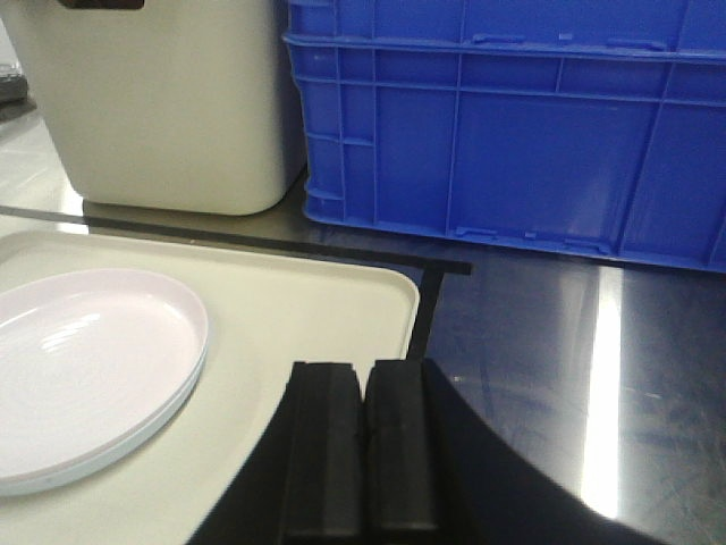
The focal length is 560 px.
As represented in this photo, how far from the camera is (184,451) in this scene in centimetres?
31.8

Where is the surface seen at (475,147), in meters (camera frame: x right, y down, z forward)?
(0.090, -0.086, 0.445)

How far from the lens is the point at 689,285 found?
437 mm

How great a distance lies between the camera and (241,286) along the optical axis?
445 millimetres

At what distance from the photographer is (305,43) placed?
1.404ft

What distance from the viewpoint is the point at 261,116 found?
48.8 cm

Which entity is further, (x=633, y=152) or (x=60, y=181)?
(x=60, y=181)

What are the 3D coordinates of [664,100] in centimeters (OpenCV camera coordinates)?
(20.6, -10.6, 38.7)

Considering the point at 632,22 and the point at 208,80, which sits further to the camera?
the point at 208,80

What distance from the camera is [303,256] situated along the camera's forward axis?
485mm

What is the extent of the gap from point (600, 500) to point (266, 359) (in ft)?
0.698

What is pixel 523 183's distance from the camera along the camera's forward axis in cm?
45.2

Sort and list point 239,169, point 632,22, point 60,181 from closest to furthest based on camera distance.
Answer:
point 632,22, point 239,169, point 60,181

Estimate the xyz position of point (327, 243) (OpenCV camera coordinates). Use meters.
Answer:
(-0.031, -0.011, 0.499)

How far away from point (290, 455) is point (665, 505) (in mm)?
281

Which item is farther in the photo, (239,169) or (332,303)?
(239,169)

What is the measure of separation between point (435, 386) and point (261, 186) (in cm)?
44.4

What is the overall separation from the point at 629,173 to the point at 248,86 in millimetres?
306

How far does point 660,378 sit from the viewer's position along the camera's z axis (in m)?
0.360

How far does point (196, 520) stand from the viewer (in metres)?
0.285

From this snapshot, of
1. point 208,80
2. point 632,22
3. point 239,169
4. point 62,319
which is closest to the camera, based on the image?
point 632,22

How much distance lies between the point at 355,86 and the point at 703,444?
0.334 m

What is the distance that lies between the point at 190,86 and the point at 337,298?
21.3cm
